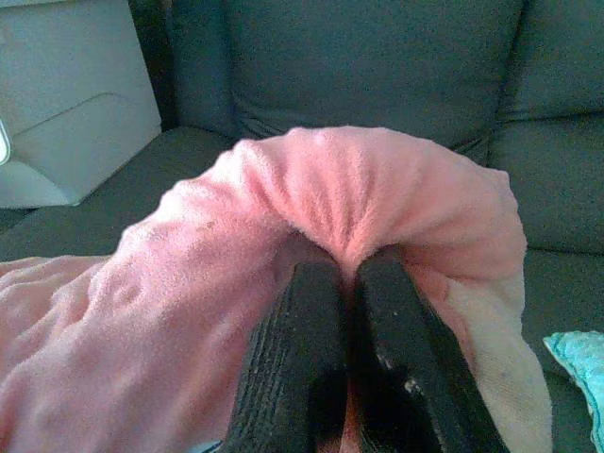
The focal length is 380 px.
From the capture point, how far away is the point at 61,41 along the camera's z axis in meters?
0.566

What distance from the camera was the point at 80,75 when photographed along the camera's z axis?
606mm

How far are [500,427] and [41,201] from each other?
70.1 cm

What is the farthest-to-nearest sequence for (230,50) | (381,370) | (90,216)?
1. (230,50)
2. (90,216)
3. (381,370)

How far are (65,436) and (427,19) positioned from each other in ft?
2.360

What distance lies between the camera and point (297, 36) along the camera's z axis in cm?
68.6

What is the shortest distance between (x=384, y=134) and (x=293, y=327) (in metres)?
0.071

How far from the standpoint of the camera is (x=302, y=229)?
98mm

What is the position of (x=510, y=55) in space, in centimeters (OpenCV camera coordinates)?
(36.9, -29.6, 68.4)

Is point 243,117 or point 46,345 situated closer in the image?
point 46,345

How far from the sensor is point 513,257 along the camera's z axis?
0.120 m

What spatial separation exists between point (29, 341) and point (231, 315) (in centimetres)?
6.1

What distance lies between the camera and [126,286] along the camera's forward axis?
10.1 cm

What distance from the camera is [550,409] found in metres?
0.103

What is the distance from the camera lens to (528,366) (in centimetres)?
10.4

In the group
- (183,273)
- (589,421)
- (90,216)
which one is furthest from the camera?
(90,216)

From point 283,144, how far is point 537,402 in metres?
0.096

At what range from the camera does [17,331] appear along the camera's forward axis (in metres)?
0.113

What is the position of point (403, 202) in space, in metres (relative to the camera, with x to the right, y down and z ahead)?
(0.025, -0.005, 0.097)

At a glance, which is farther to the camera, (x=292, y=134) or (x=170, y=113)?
(x=170, y=113)

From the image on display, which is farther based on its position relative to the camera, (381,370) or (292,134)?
(292,134)

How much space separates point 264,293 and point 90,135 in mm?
655

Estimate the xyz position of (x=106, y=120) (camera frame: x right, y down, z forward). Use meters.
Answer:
(-0.346, -0.178, 0.674)
